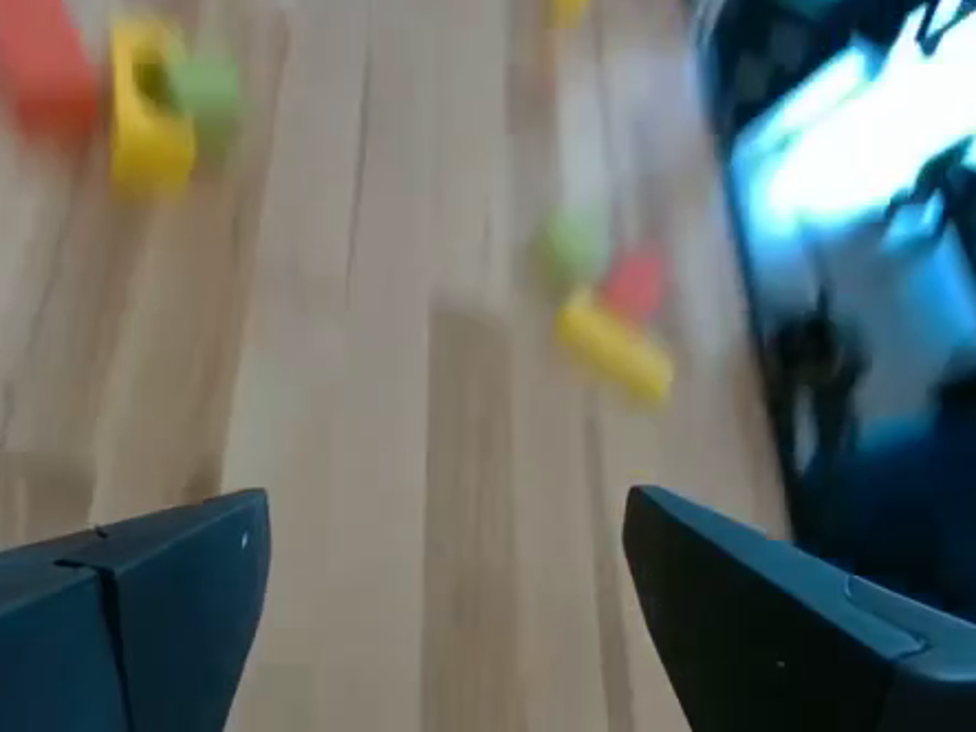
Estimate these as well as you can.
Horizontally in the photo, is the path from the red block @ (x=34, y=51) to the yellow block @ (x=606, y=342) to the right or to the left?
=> right
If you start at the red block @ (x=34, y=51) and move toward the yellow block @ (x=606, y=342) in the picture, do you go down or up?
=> down
